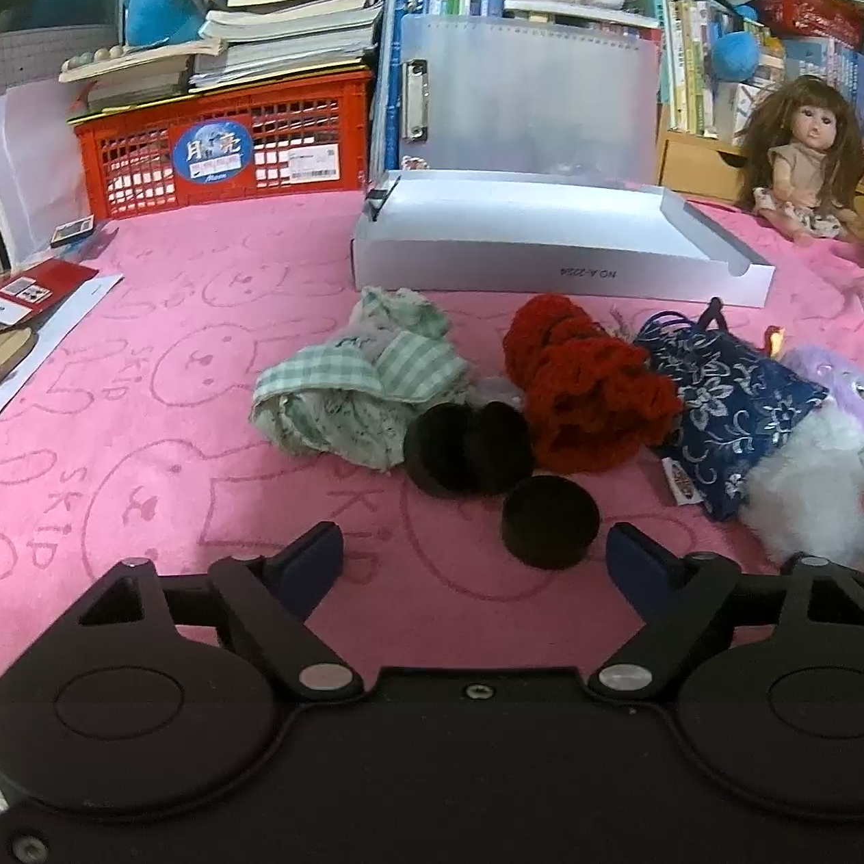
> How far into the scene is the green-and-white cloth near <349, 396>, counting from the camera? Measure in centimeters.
approx. 17 cm
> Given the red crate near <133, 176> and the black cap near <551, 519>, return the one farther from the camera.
the red crate
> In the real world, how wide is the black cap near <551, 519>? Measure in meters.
approx. 0.03 m
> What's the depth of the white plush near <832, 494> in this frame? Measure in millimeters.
approx. 141 mm
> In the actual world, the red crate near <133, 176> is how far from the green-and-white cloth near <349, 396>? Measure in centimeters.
approx. 56 cm
